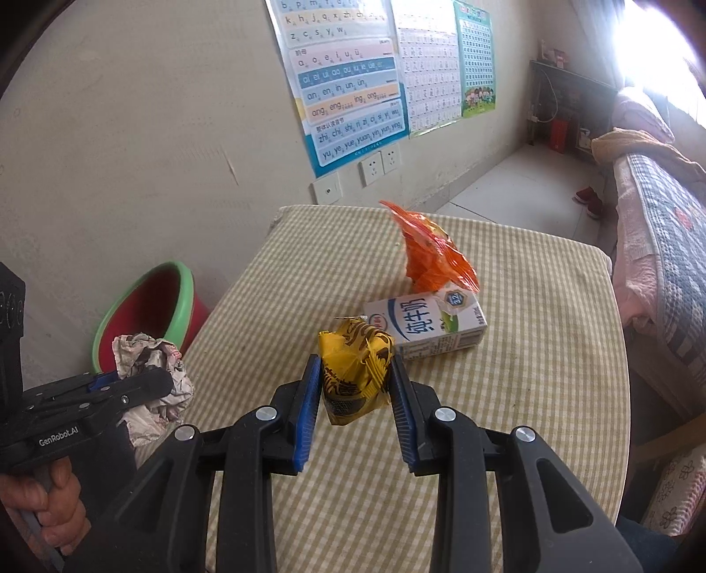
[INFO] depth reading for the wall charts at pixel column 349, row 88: 21.9 in
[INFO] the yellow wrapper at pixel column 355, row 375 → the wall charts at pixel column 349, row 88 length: 28.8 in
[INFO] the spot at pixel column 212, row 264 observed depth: 23.1 in
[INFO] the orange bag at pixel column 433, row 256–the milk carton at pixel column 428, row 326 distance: 2.5 in
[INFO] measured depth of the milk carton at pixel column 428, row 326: 9.1 in
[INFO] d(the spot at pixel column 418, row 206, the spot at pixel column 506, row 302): 33.5 in
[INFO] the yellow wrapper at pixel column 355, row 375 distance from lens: 4.1 in
